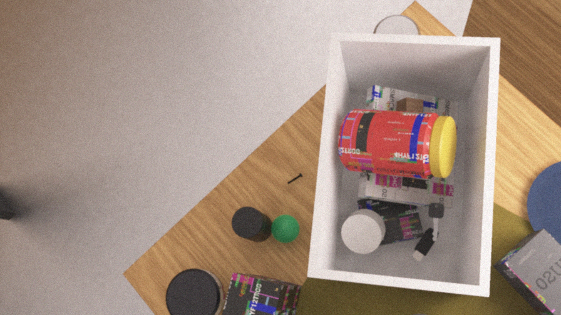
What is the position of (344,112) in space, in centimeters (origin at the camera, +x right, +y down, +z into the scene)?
(9.2, -6.6, 88.9)

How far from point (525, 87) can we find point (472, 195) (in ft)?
2.34

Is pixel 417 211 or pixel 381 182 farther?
pixel 417 211

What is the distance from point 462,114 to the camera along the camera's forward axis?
929 mm

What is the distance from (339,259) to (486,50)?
36.9 centimetres

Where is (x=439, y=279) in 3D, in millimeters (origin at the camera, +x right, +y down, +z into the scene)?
(229, 176, 886)

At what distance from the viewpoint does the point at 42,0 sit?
2.17 metres

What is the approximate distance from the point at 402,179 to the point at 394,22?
221mm

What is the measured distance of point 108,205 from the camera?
197.2 cm

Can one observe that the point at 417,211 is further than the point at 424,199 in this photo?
Yes

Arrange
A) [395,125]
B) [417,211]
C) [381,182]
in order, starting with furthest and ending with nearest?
1. [417,211]
2. [381,182]
3. [395,125]

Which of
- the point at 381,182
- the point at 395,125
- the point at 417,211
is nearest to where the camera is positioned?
the point at 395,125

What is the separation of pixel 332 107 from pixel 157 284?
425 millimetres

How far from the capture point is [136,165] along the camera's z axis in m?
1.98

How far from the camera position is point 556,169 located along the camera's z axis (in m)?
0.88

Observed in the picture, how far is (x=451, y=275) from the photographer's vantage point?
0.88 meters

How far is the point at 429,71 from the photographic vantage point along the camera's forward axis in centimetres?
82.9

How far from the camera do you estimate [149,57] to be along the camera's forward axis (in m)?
2.06

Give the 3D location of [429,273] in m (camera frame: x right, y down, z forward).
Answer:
(0.217, 0.169, 0.890)

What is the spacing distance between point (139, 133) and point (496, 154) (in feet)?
4.41

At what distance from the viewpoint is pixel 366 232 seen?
0.85m

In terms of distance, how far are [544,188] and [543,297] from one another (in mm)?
176
